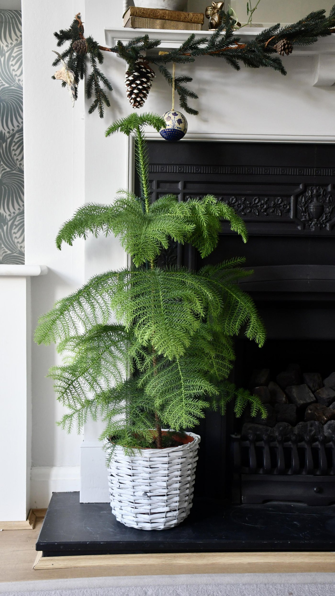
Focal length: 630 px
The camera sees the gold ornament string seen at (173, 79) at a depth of 1.57 metres.
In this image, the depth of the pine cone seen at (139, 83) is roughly 1.51 metres.
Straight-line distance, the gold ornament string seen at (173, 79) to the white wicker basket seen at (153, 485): 0.98 metres.
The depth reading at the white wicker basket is 1.46 metres.
